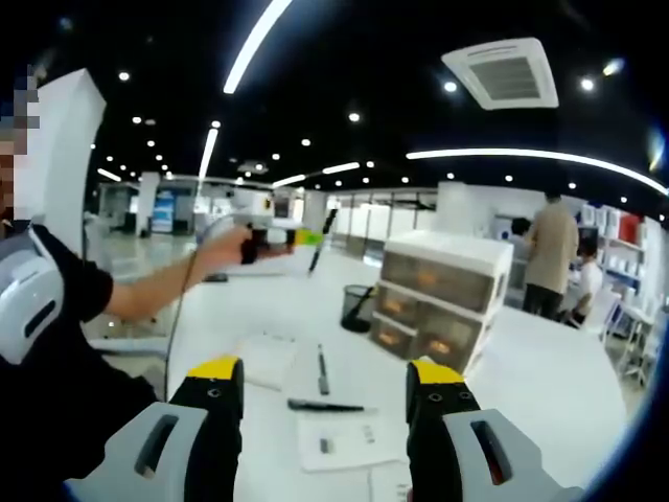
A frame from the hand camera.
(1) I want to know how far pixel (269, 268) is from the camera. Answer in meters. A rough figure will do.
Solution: ~1.00 m.
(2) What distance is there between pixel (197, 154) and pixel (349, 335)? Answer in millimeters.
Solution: ~5693 mm.
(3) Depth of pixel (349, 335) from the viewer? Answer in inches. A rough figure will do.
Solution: ~19 in.
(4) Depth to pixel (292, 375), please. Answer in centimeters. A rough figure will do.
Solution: ~31 cm.
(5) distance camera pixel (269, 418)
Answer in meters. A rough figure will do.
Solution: ~0.22 m.
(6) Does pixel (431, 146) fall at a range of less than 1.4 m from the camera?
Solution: No.
